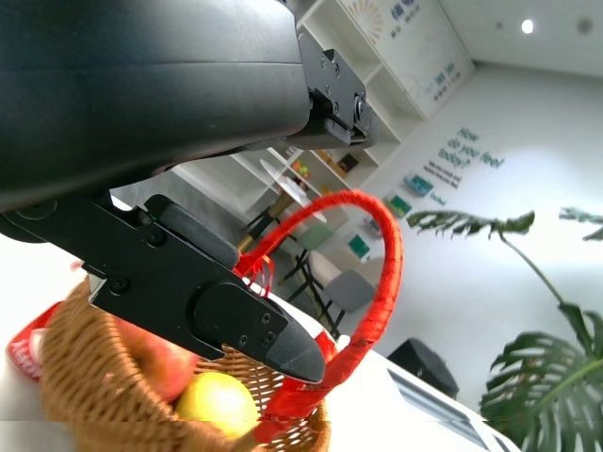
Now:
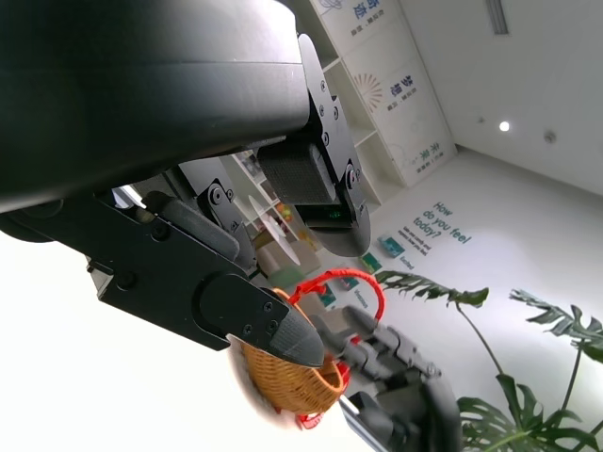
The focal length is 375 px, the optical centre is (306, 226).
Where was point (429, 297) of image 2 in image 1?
[469, 232]
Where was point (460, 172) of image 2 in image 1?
[482, 91]
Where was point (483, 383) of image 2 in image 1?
[539, 311]
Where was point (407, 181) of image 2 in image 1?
[425, 112]
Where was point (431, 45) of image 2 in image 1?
out of view
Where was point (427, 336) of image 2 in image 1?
[471, 271]
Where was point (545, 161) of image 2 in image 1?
[581, 57]
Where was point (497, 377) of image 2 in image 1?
[559, 307]
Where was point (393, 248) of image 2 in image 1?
[420, 186]
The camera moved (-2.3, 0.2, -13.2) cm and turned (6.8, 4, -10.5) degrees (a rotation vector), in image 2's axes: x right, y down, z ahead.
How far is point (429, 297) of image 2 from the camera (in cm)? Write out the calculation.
Same point in image 1: (469, 232)
Lens distortion: small
With the camera's turn undone = (469, 232) rotated by (-6.8, -4, 10.5) degrees = (433, 303)
Shift in y = 303 - 297 = 6 px, too small to triangulate
Estimated depth ~ 191.4 cm
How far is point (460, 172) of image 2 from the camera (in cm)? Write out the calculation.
Same point in image 1: (482, 91)
Lens distortion: small
With the camera's turn undone = (482, 91) rotated by (-6.8, -4, 10.5) degrees = (463, 172)
Shift in x = 463 - 460 = 3 px, too small to triangulate
Estimated depth ~ 381.8 cm
